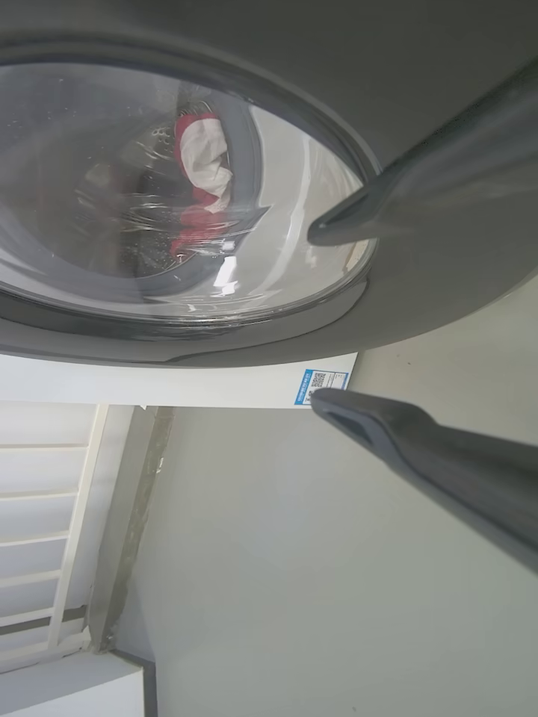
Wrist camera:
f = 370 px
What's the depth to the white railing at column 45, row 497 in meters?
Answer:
1.137m
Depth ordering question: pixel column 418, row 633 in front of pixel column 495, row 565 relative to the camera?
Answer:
no
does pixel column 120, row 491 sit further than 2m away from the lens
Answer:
no
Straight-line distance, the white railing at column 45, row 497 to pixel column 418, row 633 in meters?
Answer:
1.069m
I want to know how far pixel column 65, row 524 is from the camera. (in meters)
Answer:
1.203m
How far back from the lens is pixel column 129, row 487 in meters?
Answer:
1.219m
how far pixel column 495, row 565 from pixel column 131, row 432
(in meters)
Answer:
1.116m
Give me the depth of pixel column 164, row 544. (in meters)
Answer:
1.130m
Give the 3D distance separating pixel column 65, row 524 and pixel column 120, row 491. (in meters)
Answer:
0.178m
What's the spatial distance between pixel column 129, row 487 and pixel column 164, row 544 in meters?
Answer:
0.212m
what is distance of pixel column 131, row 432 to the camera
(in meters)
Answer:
1.280m
